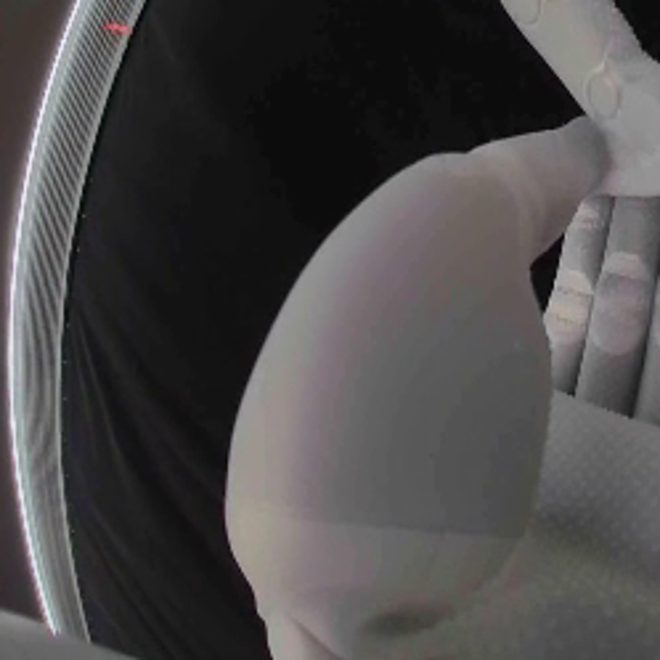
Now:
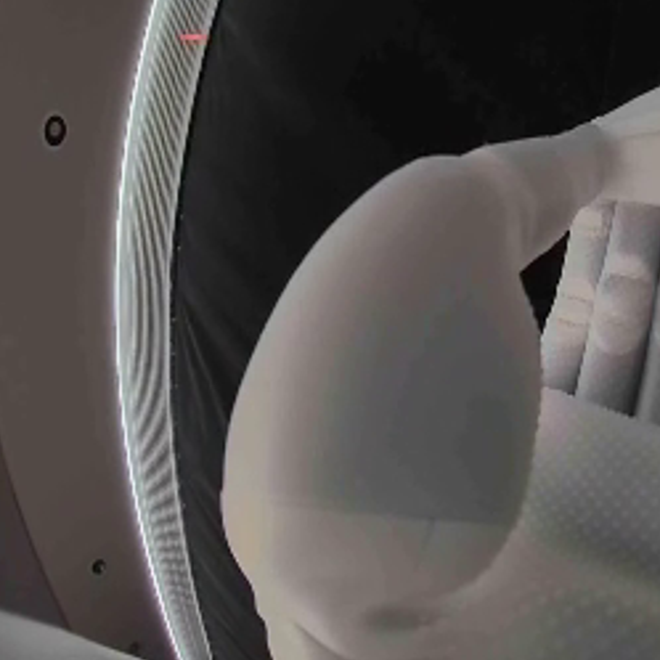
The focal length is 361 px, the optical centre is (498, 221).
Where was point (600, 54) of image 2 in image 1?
[497, 114]
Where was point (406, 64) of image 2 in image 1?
[317, 98]
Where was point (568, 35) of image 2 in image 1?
[469, 93]
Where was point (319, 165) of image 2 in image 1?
[224, 184]
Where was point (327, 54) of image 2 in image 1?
[243, 74]
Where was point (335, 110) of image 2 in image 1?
[245, 131]
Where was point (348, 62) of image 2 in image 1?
[262, 86]
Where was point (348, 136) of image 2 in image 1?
[254, 160]
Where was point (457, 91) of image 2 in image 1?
[361, 132]
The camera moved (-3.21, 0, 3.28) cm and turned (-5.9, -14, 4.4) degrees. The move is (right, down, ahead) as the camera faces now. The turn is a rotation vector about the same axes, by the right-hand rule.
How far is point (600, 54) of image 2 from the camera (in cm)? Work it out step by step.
In image 1: (497, 114)
Lens distortion: too large to triangulate
Depth by eye: about 52.2 cm
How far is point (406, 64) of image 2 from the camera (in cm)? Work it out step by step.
In image 1: (317, 98)
Lens distortion: too large to triangulate
Depth by eye: about 64.0 cm
